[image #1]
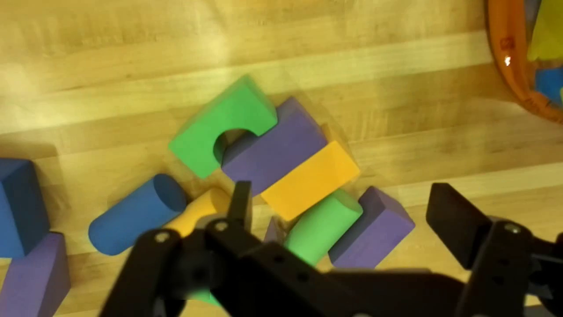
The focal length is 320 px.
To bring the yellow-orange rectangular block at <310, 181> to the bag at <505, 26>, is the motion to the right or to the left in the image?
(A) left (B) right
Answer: B
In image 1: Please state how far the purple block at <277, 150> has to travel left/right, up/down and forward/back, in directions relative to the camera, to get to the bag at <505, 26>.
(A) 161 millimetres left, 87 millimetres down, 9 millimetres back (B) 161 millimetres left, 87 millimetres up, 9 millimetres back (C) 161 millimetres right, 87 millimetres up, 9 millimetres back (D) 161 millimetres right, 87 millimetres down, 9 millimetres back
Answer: C
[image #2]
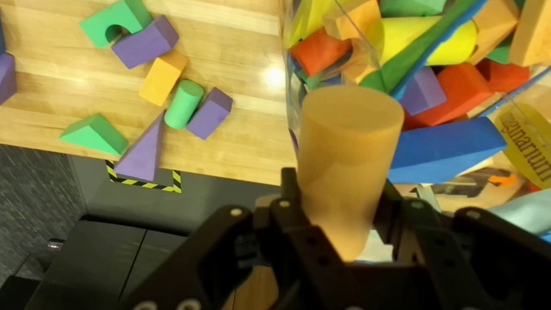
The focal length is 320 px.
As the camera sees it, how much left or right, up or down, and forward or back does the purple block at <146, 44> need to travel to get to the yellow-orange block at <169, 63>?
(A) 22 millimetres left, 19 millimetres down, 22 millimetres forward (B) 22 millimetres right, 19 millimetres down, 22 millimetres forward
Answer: B
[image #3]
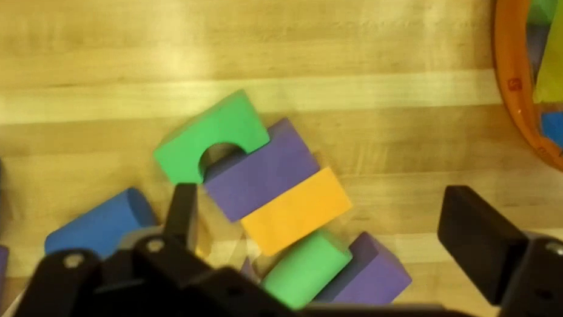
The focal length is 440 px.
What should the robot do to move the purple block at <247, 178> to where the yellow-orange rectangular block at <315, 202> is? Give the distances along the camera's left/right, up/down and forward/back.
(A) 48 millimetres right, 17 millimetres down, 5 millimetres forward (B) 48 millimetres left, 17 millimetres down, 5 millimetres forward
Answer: A
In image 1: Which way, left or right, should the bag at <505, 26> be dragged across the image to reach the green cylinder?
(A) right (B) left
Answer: B
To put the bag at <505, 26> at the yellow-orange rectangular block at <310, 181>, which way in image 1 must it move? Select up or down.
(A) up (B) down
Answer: B
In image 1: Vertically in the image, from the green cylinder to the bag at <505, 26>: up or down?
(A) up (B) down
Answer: A
